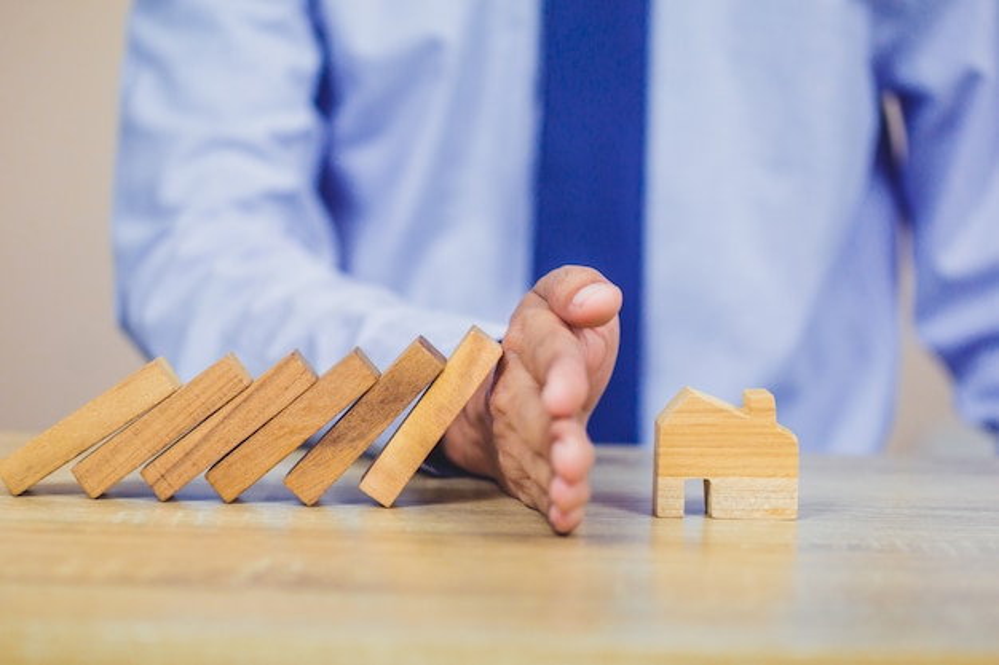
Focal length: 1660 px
Find which of the surface at (112, 485) and the surface at (402, 329) lies farther from the camera. Answer in a sentence.
The surface at (402, 329) is deeper.
Checking: how far is the wooden block at (431, 417) from my camera right now? Answer in cm. Tell me briefly.
Maybe 59.6 cm.
Tell me how far it is between the wooden block at (431, 417) and the surface at (200, 409). Answer in cm. Answer in a sentence.
It comes to 8.4 cm.
What's the depth to the surface at (238, 394)? Answer in cm. Tell me briefly.
60.1 cm or so.
Check whether the distance from the camera to the surface at (200, 409) exceeds 100 cm. Answer yes or no.
no
